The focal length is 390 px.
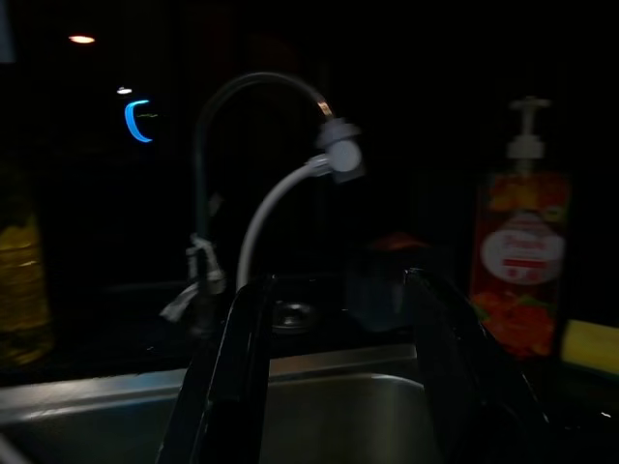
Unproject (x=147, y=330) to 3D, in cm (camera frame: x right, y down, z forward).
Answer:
(-21.1, 13.7, 50.6)

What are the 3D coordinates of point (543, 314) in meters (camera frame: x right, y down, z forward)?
(0.261, 0.100, 0.434)

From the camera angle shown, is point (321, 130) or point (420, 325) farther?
point (321, 130)

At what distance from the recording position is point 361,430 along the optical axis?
0.470 m

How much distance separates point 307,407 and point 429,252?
0.249m

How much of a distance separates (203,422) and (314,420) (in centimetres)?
45.6

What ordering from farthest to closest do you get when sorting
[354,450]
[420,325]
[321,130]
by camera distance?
[354,450] → [321,130] → [420,325]

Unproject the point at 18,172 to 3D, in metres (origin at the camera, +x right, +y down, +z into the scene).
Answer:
(-0.305, -0.055, 0.407)

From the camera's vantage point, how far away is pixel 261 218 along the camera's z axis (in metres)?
0.401

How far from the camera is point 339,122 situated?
0.402 m

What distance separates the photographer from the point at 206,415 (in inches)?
2.42

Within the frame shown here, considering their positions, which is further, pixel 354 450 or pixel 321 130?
pixel 354 450

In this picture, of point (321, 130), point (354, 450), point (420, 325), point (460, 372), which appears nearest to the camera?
point (460, 372)

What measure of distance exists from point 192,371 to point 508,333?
0.462 meters

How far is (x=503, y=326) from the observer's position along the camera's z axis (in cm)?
44.7

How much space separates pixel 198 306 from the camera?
44.7 centimetres

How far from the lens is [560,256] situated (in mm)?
421

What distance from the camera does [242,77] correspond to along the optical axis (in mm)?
408

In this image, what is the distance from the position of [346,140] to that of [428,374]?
1.071ft

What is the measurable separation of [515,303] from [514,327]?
2.9cm

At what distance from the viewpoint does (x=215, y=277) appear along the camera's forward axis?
441 millimetres

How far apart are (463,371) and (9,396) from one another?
19.87 inches

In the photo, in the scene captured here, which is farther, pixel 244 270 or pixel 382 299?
pixel 382 299
